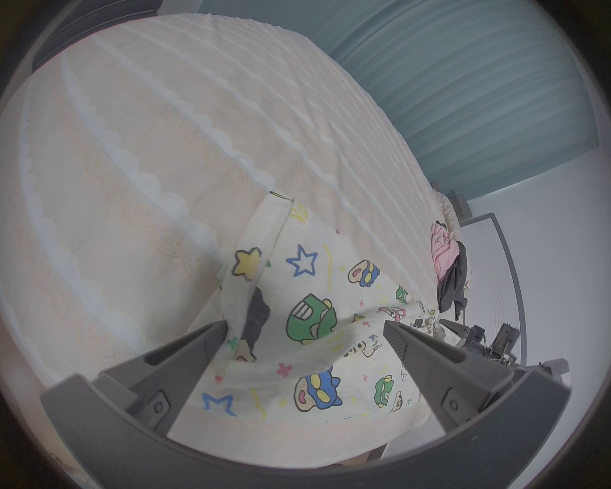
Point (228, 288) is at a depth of 97 millimeters.
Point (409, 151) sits 829 millimeters from the camera.
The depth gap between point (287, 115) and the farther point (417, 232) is 217 millimeters.
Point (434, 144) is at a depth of 1024 millimeters.
